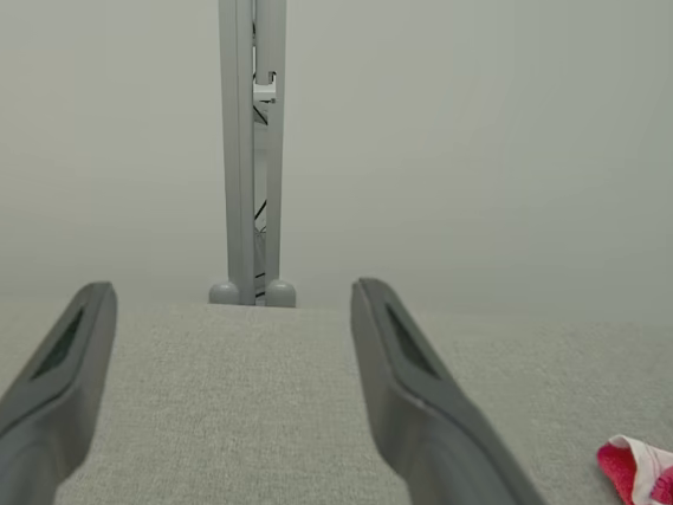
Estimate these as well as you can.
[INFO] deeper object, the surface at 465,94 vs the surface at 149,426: The surface at 465,94
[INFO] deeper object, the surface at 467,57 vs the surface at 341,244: The surface at 341,244
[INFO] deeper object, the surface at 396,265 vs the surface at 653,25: The surface at 396,265
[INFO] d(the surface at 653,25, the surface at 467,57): 7.0 inches
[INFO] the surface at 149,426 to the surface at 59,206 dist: 18.1 inches
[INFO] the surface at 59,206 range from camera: 26.4 inches
